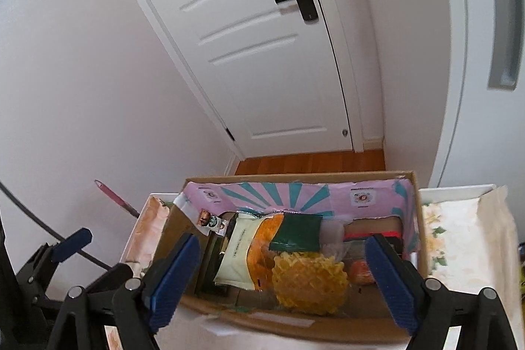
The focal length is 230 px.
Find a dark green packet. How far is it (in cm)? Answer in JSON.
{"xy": [298, 234], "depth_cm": 25.2}
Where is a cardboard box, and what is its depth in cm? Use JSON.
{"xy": [378, 330], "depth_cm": 15.3}
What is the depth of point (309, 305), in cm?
22.2
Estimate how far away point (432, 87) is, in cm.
22.5
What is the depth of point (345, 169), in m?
1.291
